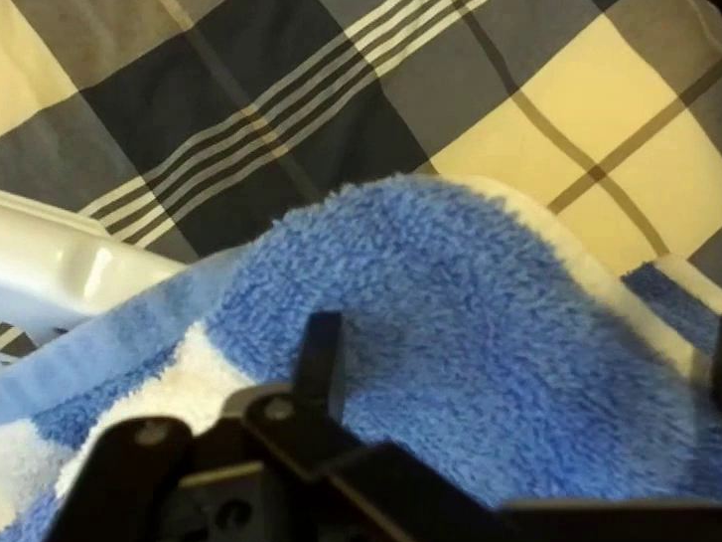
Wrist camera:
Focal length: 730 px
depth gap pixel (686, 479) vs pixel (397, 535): 63 mm
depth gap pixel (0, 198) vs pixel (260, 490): 81 mm
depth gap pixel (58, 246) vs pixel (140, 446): 83 mm
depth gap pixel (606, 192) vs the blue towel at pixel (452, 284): 303 mm
